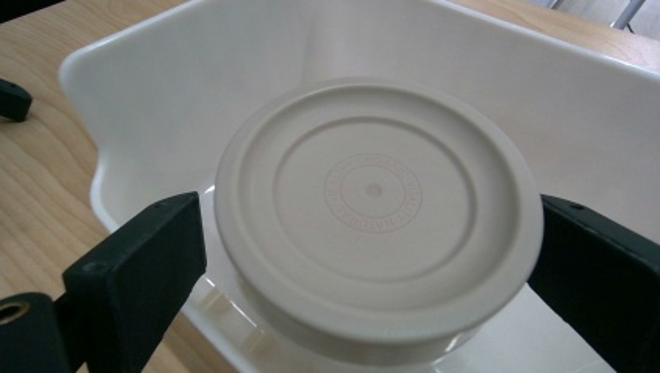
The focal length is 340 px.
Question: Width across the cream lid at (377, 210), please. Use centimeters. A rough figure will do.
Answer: ~7 cm

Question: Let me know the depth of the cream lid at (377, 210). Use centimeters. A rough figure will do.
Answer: ~9 cm

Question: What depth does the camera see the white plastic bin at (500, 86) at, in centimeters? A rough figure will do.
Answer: ~14 cm

